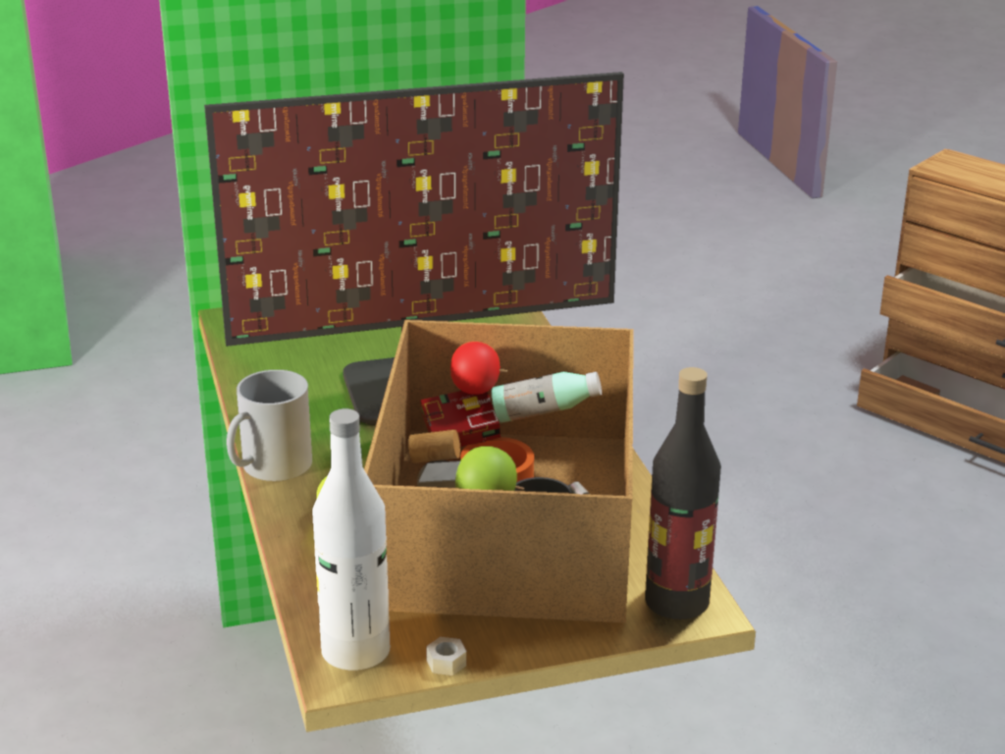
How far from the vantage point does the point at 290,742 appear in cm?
258.6

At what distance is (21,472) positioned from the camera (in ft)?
10.730

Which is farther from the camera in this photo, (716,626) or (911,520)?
(911,520)

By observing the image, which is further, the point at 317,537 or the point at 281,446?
the point at 281,446

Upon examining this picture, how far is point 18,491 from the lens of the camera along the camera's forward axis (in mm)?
3211

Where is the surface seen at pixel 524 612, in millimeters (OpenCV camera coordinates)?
(25, 269, 1862)

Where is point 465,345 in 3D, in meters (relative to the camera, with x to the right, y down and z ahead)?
(-0.047, -0.041, 2.099)

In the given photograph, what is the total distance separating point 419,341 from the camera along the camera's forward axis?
7.056 ft

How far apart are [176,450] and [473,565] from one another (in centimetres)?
164.3

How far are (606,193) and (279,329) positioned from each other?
1.594 ft

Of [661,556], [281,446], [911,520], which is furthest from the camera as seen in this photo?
[911,520]

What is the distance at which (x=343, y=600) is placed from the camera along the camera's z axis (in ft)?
5.702

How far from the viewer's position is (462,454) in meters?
2.077

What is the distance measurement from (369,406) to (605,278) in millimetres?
380

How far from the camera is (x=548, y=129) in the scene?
2176mm

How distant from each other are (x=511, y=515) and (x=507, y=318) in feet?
2.491

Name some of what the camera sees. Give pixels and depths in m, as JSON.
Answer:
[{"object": "box", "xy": [462, 416], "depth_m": 2.096}]

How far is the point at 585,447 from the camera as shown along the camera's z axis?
86.00 inches
